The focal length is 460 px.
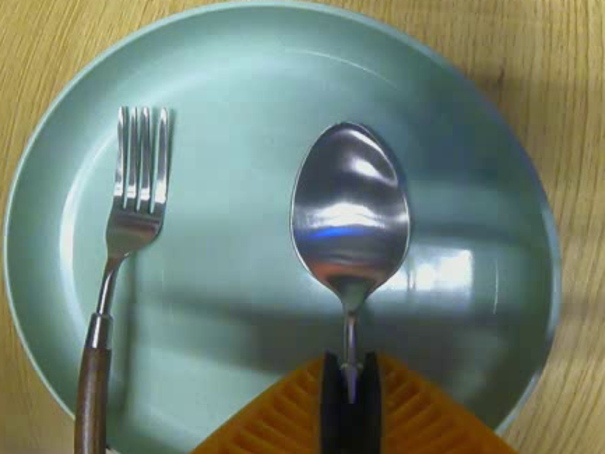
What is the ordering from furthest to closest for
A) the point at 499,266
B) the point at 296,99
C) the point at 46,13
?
the point at 46,13 → the point at 296,99 → the point at 499,266

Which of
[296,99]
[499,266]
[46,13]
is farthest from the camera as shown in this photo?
[46,13]

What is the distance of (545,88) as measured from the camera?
0.155 m

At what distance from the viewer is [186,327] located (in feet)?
0.596

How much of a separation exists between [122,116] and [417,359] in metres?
0.159

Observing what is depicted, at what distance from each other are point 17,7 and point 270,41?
0.199m

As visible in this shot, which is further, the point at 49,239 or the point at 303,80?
the point at 49,239

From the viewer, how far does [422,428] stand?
0.328 ft

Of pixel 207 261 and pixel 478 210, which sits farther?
pixel 207 261

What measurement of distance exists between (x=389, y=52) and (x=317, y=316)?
11.2 centimetres

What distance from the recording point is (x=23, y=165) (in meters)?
0.168

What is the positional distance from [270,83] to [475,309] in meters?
0.122

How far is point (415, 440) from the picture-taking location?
95 mm

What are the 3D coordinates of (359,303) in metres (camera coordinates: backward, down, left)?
(-0.156, 0.031, -0.019)

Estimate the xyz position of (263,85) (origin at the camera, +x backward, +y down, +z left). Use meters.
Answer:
(-0.168, -0.061, 0.016)

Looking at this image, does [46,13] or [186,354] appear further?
[46,13]

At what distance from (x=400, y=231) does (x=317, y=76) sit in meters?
0.072

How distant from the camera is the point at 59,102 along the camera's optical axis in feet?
0.534

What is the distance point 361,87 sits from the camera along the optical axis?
0.157 meters

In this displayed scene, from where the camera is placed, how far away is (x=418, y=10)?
16.5cm

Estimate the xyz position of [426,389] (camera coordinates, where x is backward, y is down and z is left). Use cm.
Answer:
(-12.0, 5.4, -3.4)

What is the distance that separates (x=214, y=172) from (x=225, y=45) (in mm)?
57

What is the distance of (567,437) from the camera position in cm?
15.6
